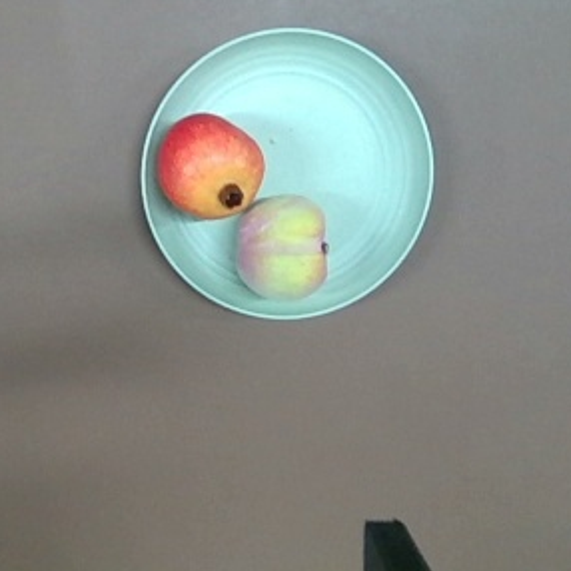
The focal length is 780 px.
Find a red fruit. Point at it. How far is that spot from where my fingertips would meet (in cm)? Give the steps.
Where the fingertips would meet: pixel (137, 536), depth: about 16.4 cm
Red fruit: pixel (208, 160), depth: about 53.4 cm
Forward = object depth - fingertip depth = 53.4 - 16.4 = 37.0 cm
Right of the fingertips: about 2.5 cm
Down from the fingertips: about -12.5 cm
Straight-line distance = sqrt(forward^2 + right^2 + down^2) = sqrt(37.0^2 + 2.5^2 + (-12.5)^2) = 39.1 cm
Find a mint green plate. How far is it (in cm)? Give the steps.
Position in the image: (336, 122)
Edge pixels: (287, 28), (287, 318)
Apparent size = 318 - 28 = 290 px
Actual size: about 22.4 cm
Depth = focal length * actual size / apparent size = 780 * 22.4 / 290 = 60.2 cm
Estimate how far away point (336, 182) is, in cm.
60.8
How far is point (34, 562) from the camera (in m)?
0.693
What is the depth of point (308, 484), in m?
0.668
